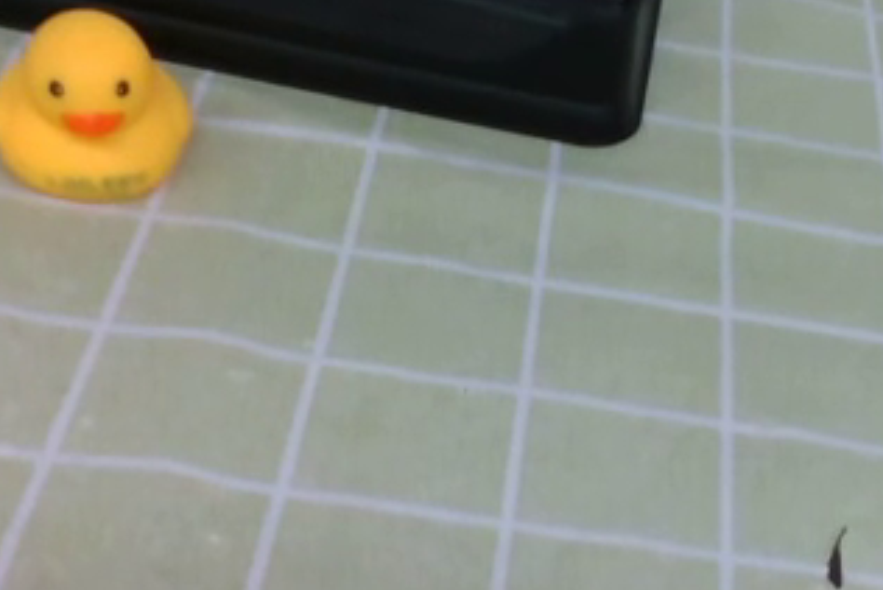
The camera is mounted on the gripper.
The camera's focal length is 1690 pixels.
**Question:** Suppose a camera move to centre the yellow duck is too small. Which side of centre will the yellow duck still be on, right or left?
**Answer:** left

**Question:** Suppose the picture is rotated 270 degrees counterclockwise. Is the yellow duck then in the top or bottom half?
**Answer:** top

